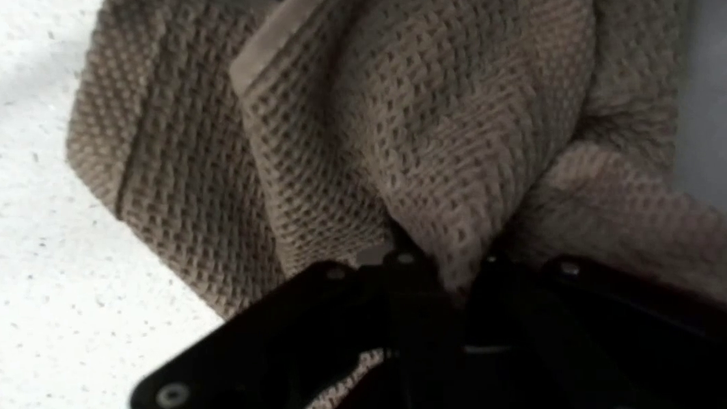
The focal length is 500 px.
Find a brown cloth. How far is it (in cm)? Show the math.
Position in the image: (440, 94)
Opposite edges: (70, 129), (674, 129)
Apparent size = 674 - 70 = 604 px
Real size ≈ 15.9 cm
Distance from the camera = focal length * real size / apparent size = 500 * 15.9 / 604 = 13.2 cm
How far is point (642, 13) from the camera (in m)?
0.129
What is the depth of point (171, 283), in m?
0.212
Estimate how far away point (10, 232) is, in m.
0.202
